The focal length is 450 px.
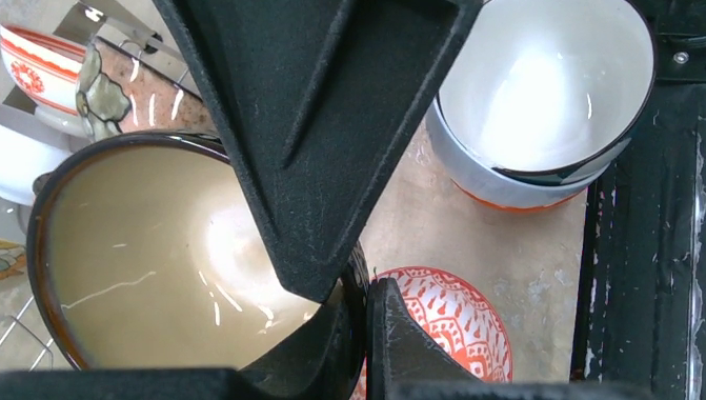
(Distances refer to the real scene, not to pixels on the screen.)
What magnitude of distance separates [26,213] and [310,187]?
1.158 ft

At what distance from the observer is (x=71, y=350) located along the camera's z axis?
157 mm

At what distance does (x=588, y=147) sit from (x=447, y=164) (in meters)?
0.08

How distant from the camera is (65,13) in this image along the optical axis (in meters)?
0.55

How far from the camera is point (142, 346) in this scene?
0.538 ft

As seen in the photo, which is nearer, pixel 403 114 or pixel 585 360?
pixel 403 114

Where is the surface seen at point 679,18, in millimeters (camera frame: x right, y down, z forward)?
(242, -135, 315)

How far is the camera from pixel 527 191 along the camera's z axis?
23.2 centimetres

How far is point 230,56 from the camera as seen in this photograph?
10.0cm

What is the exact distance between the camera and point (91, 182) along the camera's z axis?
141 millimetres

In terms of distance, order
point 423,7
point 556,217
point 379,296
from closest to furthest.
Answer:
point 423,7
point 379,296
point 556,217

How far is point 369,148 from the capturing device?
4.04 inches

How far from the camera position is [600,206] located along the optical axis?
308mm

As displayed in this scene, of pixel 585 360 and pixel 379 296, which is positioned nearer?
pixel 379 296

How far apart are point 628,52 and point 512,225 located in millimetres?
142

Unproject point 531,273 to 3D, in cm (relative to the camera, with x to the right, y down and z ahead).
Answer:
(12.8, 5.2, 31.2)

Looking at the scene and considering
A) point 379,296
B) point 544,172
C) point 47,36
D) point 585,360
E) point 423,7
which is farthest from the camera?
point 47,36

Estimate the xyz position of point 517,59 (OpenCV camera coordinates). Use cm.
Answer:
(10.0, -8.5, 26.8)

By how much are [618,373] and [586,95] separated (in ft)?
0.59

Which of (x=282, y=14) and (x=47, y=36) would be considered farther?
(x=47, y=36)

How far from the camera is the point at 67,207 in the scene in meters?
0.14

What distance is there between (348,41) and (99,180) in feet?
0.30

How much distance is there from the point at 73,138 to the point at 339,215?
33.4 cm
